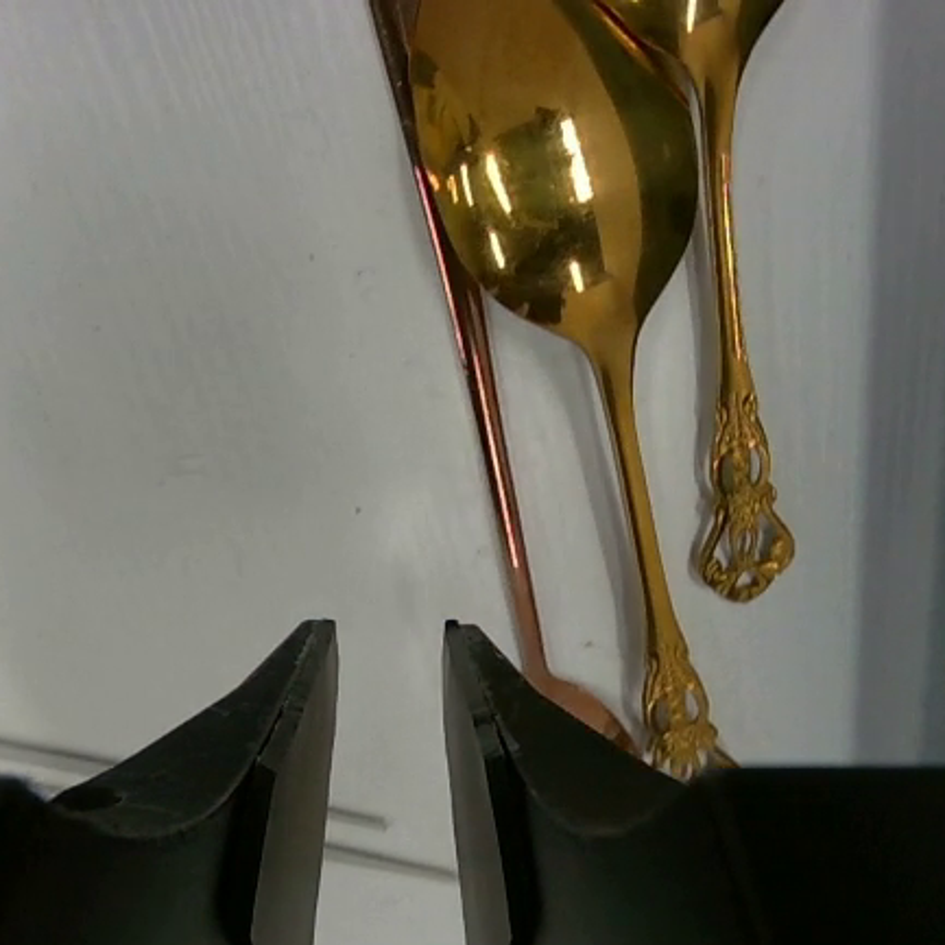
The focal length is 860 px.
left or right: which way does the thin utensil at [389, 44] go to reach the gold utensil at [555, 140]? Right
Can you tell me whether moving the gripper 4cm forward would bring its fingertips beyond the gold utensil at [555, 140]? No
